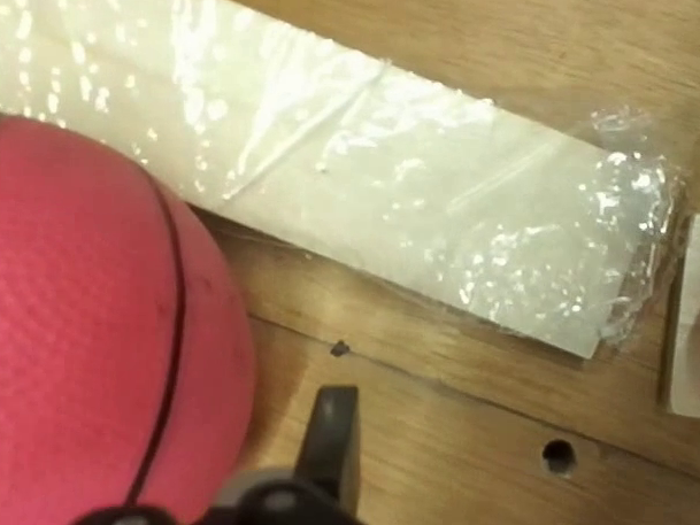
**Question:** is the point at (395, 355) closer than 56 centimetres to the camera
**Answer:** yes

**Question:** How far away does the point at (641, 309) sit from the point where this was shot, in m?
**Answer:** around 0.217 metres

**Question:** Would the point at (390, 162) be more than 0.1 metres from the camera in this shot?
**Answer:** yes

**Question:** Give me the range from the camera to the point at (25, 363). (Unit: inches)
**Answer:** around 5.8 inches

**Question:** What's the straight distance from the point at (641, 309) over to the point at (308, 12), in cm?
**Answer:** around 12.7 centimetres

